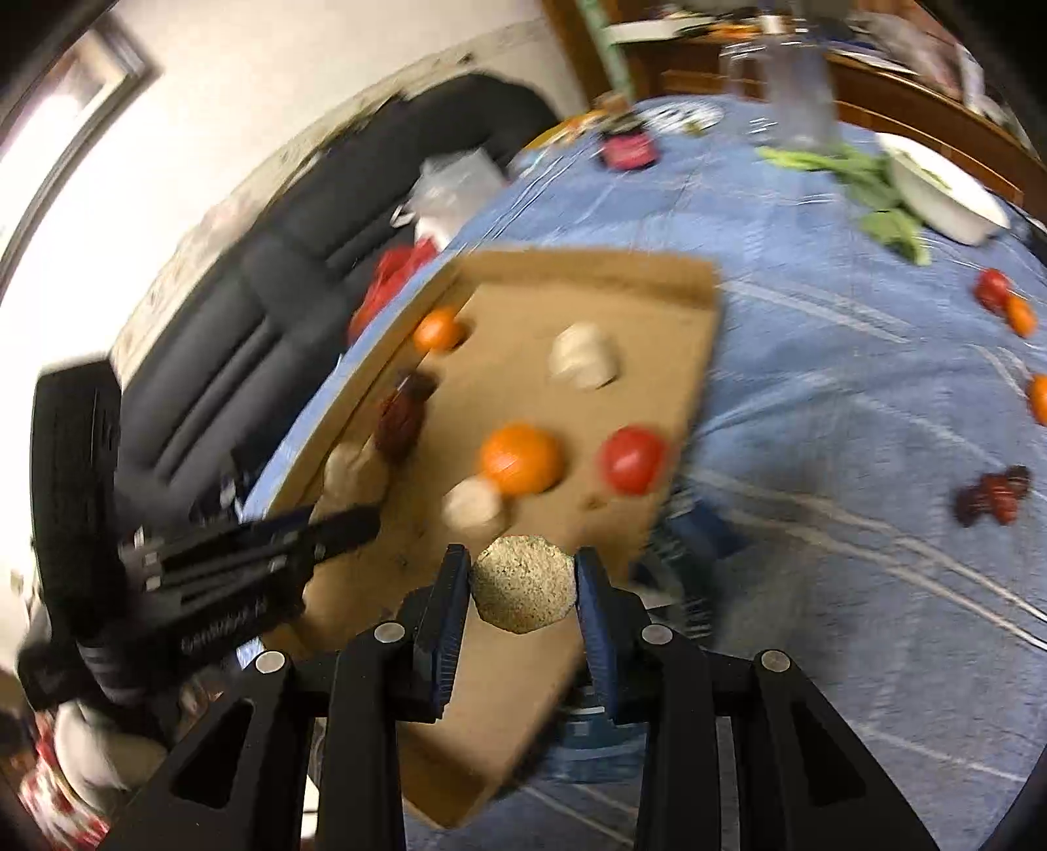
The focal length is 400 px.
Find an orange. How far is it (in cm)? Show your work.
Location: (521, 456)
Endpoints: (479, 464), (562, 453)
Apparent size = √((562 − 479)² + (464 − 453)²) = 84 px
True size ≈ 3.9 cm
Distance = focal length × true size ÷ apparent size = 400 × 3.9 ÷ 84 = 18.6 cm
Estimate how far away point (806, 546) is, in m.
0.140
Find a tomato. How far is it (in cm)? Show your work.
Location: (634, 453)
Endpoints: (615, 490), (646, 428)
Apparent size = √((646 − 615)² + (490 − 428)²) = 69 px
True size ≈ 3.0 cm
Distance = focal length × true size ÷ apparent size = 400 × 3.0 ÷ 69 = 17.4 cm
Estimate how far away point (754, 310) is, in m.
0.205
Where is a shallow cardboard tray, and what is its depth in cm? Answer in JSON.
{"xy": [656, 302], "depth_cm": 23.0}
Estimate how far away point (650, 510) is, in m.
0.145
